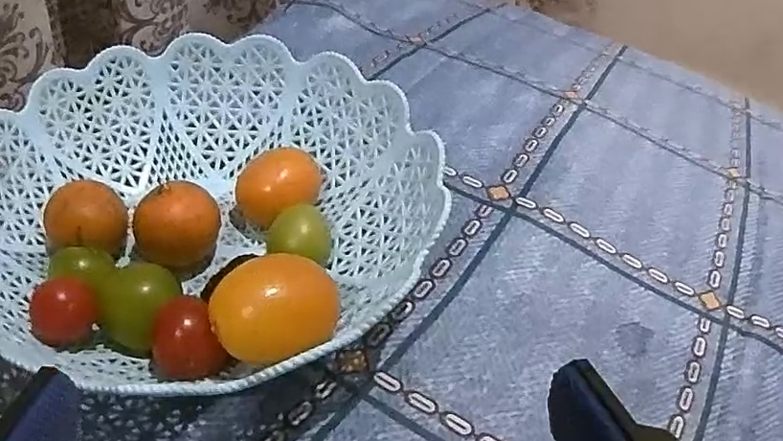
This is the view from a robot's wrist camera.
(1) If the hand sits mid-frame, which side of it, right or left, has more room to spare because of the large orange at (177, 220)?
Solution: Right
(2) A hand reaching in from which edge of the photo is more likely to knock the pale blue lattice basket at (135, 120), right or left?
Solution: Left
